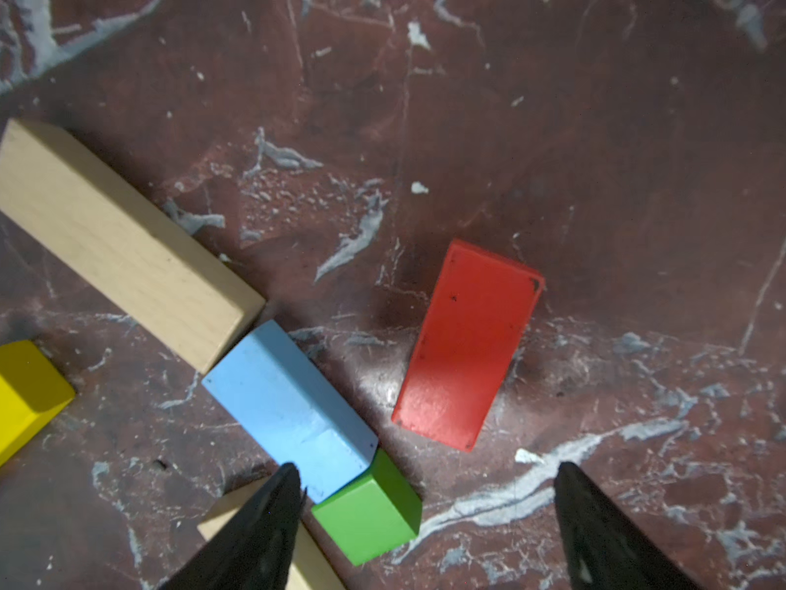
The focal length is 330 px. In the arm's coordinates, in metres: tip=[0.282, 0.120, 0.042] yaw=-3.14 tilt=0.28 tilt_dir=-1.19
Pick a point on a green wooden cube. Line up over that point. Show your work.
Green wooden cube: at (369, 517)
Where the gripper would land: (433, 438)
Gap right in the picture ≈ -0.023 m
Gap up in the picture ≈ -0.034 m
Picture right, in the arm's axes = (cos(yaw), sin(yaw)) = (cos(-3.14), sin(-3.14)) = (-1.000, -0.002)
Picture up, in the arm's axes = (-sin(yaw), cos(yaw)) = (0.002, -1.000)
Move = gap right * picture right + gap up * picture up = -0.023 * (-1.000, -0.002) + (-0.034) * (0.002, -1.000) = (0.023, 0.034) m
Target = tip + move = (0.282, 0.120) + (0.023, 0.034) = (0.305, 0.154) m
Distance to move = sqrt(0.023^2 + 0.034^2) = 0.041 m
Lined up before the move (within 0.02 m)? 0.041 >= 0.02, so no
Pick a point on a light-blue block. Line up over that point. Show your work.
Light-blue block: at (271, 388)
Where the gripper would land: (433, 438)
Gap right in the picture ≈ -0.056 m
Gap up in the picture ≈ 0.014 m
Picture right, in the arm's axes = (cos(yaw), sin(yaw)) = (cos(-3.14), sin(-3.14)) = (-1.000, -0.002)
Picture up, in the arm's axes = (-sin(yaw), cos(yaw)) = (0.002, -1.000)
Move = gap right * picture right + gap up * picture up = -0.056 * (-1.000, -0.002) + 0.014 * (0.002, -1.000) = (0.056, -0.014) m
Target = tip + move = (0.282, 0.120) + (0.056, -0.014) = (0.338, 0.106) m
Distance to move = sqrt(0.056^2 + (-0.014)^2) = 0.058 m
Lined up before the move (within 0.02 m)? 0.058 >= 0.02, so no
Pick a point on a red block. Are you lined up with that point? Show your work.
Red block: at (487, 291)
Where the gripper would land: (433, 438)
Gap right in the picture ≈ 0.016 m
Gap up in the picture ≈ 0.048 m
Picture right, in the arm's axes = (cos(yaw), sin(yaw)) = (cos(-3.14), sin(-3.14)) = (-1.000, -0.002)
Picture up, in the arm's axes = (-sin(yaw), cos(yaw)) = (0.002, -1.000)
Move = gap right * picture right + gap up * picture up = 0.016 * (-1.000, -0.002) + 0.048 * (0.002, -1.000) = (-0.016, -0.048) m
Target = tip + move = (0.282, 0.120) + (-0.016, -0.048) = (0.266, 0.072) m
Distance to move = sqrt((-0.016)^2 + (-0.048)^2) = 0.051 m
Lined up (within 0.02 m)? 0.051 >= 0.02, so no
